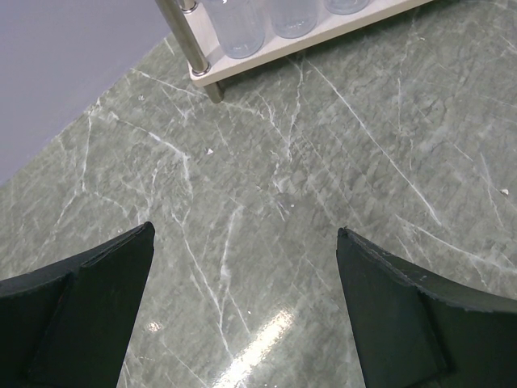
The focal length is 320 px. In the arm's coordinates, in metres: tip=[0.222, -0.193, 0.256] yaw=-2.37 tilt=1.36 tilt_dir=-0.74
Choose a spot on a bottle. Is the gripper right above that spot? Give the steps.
Bottle: at (236, 20)
Where the gripper would land: (303, 306)
Error right in the picture ≈ -0.056 m
Error up in the picture ≈ 0.339 m
Picture right, in the arm's axes = (cos(yaw), sin(yaw)) = (cos(-2.37), sin(-2.37)) = (-0.717, -0.697)
Picture up, in the arm's axes = (-sin(yaw), cos(yaw)) = (0.697, -0.717)
Move = error right · picture right + error up · picture up = -0.056 · (-0.717, -0.697) + 0.339 · (0.697, -0.717) = (0.276, -0.204) m
Goal = tip + move = (0.222, -0.193) + (0.276, -0.204) = (0.498, -0.397) m
Length of the move = √(0.276² + (-0.204)²) = 0.343 m
Lined up (within 0.02 m)? 0.343 ≥ 0.02, so no
